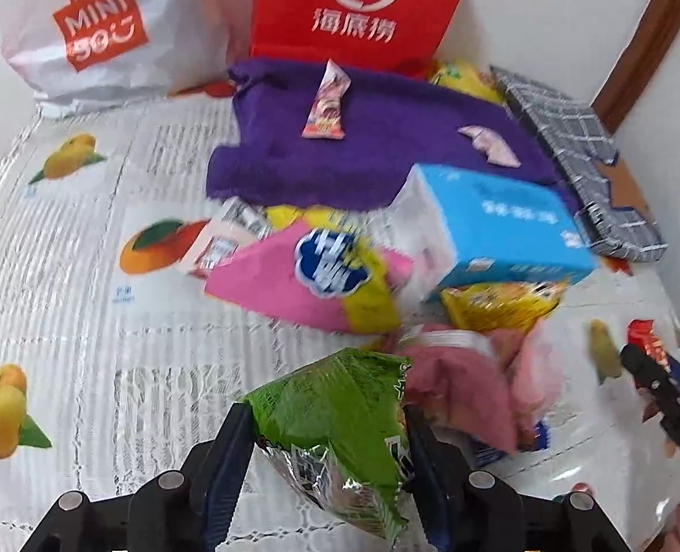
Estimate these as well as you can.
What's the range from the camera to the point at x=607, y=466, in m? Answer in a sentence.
The range from the camera to the point at x=607, y=466 is 0.20 m.
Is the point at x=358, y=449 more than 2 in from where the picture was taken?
Yes
